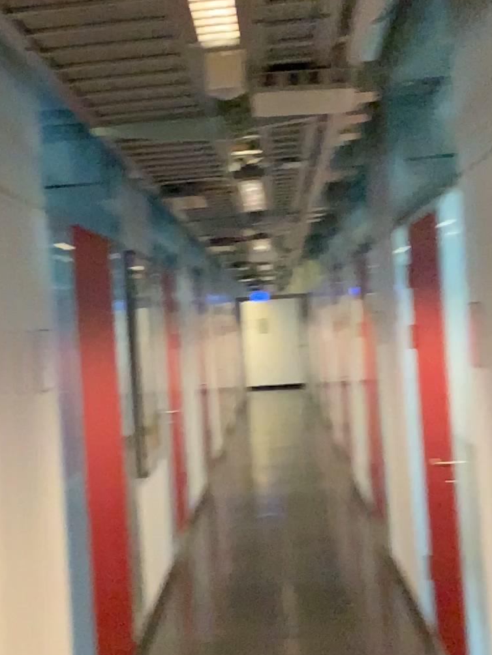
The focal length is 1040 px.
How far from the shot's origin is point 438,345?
13.0 feet

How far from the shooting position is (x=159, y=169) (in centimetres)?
424

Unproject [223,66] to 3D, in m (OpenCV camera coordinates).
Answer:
(-0.05, -0.63, 2.50)

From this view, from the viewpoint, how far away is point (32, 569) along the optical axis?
3.52 metres

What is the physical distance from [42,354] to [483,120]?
1862 mm

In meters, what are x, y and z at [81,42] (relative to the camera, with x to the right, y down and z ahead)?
(-0.36, -0.63, 2.27)

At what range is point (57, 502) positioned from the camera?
4.04 m

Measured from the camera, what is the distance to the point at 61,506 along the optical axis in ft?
13.6

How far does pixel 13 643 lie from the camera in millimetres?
3152

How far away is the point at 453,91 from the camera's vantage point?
3.22 metres

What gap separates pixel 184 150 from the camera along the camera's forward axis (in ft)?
12.4

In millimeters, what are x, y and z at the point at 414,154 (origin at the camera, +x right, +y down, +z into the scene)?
(607, -626, 3806)

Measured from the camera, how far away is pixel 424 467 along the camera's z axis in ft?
14.5
